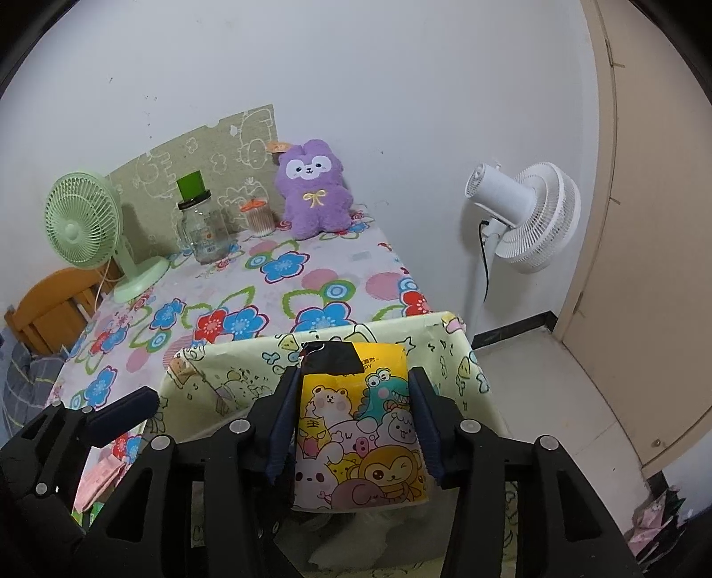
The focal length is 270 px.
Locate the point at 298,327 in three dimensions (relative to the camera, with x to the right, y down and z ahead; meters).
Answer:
(-0.066, 0.026, 0.322)

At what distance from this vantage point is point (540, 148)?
59.5 centimetres

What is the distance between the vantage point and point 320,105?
0.485 m

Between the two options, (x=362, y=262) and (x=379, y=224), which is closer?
(x=362, y=262)

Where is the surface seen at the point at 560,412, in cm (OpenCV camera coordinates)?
(83.7, 43.4, 81.1)

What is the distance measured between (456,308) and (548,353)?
59.5 centimetres

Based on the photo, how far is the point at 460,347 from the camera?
0.145m

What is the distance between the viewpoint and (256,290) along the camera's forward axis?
15.81 inches

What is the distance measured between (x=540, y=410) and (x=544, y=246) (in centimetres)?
74.9

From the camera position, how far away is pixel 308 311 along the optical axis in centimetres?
34.4

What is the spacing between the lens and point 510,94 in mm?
491

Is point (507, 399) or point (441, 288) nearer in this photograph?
point (441, 288)

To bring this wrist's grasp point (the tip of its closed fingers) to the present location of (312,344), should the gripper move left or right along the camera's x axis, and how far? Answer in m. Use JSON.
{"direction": "left", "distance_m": 0.020}

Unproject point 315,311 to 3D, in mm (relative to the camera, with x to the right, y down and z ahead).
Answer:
(-48, 8, 341)

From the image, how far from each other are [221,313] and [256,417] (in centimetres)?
32.8

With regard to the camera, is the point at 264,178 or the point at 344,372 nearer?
the point at 344,372

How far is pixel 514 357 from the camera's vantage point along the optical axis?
1.067 meters

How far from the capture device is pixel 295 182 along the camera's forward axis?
0.487 m

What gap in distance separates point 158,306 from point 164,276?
0.136m

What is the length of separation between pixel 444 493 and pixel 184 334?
1.232 ft

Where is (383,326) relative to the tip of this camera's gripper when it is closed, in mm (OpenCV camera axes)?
(17, -23, 36)

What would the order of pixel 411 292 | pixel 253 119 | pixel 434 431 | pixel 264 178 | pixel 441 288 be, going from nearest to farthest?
1. pixel 434 431
2. pixel 411 292
3. pixel 253 119
4. pixel 264 178
5. pixel 441 288

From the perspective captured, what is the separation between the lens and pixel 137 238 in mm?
560

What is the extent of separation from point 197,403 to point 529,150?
94.2cm

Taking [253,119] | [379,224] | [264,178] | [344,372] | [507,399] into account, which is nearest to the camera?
[344,372]

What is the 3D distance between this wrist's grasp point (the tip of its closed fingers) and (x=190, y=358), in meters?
0.124

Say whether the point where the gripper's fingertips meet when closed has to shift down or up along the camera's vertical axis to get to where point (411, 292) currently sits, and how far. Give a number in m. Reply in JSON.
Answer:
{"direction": "up", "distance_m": 0.052}
